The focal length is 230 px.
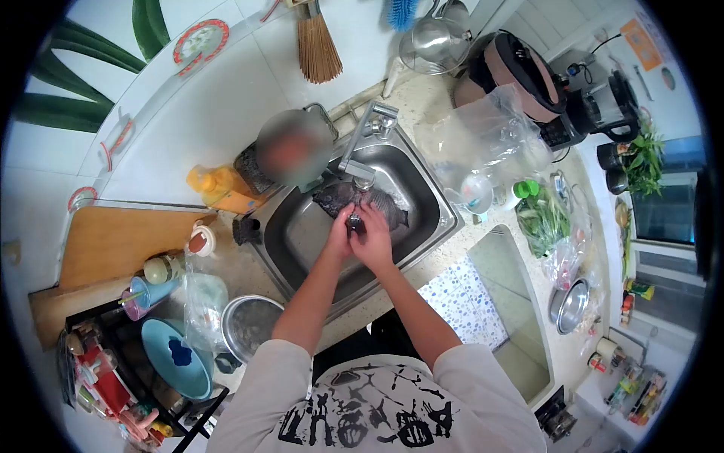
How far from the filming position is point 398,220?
2.055 ft

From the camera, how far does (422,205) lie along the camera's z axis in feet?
2.796

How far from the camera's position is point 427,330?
39.5 centimetres

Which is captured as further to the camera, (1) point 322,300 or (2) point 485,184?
(2) point 485,184

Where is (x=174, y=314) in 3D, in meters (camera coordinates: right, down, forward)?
(-0.665, 0.340, 0.613)

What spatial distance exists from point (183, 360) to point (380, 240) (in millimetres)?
838

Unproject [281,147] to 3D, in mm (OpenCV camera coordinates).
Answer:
(-179, -177, 523)

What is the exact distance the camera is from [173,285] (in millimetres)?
582

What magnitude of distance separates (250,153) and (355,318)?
1.695ft

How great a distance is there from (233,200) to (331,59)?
36.9 cm

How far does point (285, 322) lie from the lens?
1.300ft

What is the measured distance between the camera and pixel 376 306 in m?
0.636

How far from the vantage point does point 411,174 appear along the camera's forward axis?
80.5 centimetres

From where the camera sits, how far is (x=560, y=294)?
61.9 centimetres

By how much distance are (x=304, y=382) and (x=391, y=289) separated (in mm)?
262

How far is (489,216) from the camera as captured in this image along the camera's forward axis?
653mm

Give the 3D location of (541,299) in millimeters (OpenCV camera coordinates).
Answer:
(729, 305, 660)

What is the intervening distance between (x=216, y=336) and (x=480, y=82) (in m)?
1.042

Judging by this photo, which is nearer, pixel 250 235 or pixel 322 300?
pixel 322 300

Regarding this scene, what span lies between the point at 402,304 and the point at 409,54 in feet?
1.804
